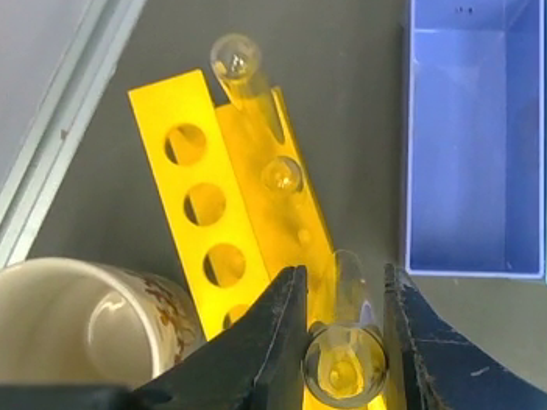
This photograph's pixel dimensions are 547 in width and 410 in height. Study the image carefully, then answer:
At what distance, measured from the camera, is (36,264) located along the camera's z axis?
26.6cm

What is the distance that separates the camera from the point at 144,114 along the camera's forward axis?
1.034 ft

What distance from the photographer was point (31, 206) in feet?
1.44

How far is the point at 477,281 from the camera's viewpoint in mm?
383

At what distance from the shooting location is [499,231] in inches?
14.97

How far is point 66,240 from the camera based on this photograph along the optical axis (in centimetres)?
40.7

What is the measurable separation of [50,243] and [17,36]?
0.438 ft

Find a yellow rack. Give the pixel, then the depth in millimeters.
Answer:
[211, 197], 312 millimeters

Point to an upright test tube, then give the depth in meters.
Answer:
(346, 364), 0.132 meters

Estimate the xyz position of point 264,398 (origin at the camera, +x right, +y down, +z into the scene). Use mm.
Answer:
(-1, 26, 82)

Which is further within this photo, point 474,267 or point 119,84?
point 119,84

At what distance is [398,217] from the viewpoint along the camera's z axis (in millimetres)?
391

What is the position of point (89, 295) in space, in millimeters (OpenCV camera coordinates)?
(-107, 53, 370)

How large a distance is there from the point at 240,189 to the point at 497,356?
0.662 feet

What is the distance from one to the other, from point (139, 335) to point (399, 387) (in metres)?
0.30

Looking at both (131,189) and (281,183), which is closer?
(281,183)

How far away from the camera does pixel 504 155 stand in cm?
38.4

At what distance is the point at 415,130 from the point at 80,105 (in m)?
0.24

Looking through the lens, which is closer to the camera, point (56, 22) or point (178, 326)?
point (178, 326)
